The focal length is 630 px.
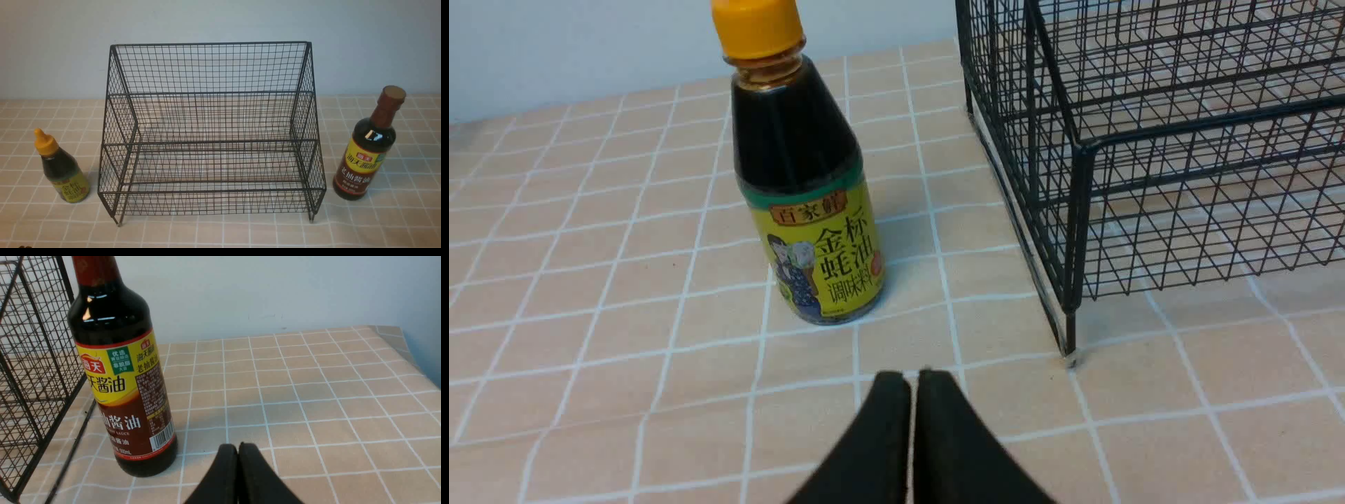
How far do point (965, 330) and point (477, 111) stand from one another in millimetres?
509

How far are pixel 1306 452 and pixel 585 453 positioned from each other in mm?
296

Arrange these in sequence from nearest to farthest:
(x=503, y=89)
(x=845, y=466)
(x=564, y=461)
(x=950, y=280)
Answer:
(x=845, y=466) < (x=564, y=461) < (x=950, y=280) < (x=503, y=89)

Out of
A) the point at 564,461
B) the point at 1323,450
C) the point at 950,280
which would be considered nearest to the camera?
the point at 1323,450

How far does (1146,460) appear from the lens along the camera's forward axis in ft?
0.808

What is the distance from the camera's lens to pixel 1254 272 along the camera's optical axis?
30.9 centimetres

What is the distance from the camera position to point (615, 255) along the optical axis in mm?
389

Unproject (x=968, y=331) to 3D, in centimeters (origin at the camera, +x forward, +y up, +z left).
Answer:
(30.6, -3.5, -3.3)

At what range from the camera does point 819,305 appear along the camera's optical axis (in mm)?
306

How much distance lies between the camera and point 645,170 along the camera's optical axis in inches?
18.13

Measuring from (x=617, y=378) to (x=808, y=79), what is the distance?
0.589 feet

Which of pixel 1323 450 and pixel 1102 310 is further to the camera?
pixel 1102 310

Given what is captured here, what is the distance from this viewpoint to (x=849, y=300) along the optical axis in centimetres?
30.8

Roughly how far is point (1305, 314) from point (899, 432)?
26.9 cm

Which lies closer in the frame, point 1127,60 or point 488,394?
point 488,394

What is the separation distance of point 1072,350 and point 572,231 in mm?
327

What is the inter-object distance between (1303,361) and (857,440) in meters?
0.253

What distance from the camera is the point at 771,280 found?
0.353m

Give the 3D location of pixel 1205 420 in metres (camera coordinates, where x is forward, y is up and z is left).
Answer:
(0.255, -0.065, -0.123)

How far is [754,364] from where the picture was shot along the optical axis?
30.9cm

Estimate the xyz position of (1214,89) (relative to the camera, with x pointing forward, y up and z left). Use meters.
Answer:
(0.435, 0.117, -0.216)

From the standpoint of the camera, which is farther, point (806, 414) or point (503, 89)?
point (503, 89)

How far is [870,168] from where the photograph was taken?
1.394ft
